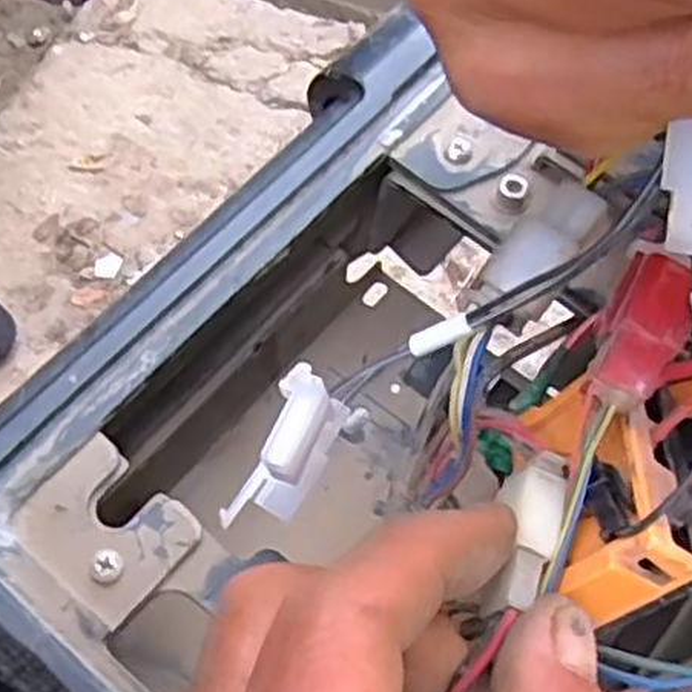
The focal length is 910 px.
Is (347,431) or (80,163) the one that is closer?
(347,431)

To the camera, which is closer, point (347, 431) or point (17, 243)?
point (347, 431)

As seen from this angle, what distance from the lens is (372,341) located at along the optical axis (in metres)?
0.342

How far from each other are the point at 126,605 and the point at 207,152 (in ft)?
3.058

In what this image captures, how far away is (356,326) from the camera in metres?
0.347

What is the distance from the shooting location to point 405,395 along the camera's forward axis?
33.4 centimetres

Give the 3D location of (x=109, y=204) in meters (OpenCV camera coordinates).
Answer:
(-0.267, -0.159, 1.026)

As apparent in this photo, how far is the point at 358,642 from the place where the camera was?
143 mm

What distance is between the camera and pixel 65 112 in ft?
3.681

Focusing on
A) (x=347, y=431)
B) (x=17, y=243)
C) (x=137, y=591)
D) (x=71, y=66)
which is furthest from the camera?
(x=71, y=66)

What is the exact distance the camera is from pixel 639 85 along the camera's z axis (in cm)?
14.0

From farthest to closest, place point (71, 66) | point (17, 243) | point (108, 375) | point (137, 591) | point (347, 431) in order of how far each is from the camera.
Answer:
point (71, 66) > point (17, 243) > point (347, 431) > point (108, 375) > point (137, 591)

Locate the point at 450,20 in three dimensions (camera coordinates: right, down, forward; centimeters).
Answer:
(1.6, -5.2, 14.8)

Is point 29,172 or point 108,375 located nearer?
point 108,375

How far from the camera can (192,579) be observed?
0.227 meters

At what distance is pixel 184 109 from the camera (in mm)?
1137

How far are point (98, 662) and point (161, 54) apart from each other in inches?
43.15

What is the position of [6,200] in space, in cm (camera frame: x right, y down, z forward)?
(-38.7, -16.6, 103.2)

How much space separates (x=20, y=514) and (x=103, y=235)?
812 mm

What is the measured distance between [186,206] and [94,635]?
0.855 m

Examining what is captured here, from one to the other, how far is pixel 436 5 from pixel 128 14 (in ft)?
3.885

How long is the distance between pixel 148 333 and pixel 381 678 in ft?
0.451

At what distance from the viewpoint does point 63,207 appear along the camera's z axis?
3.351 ft
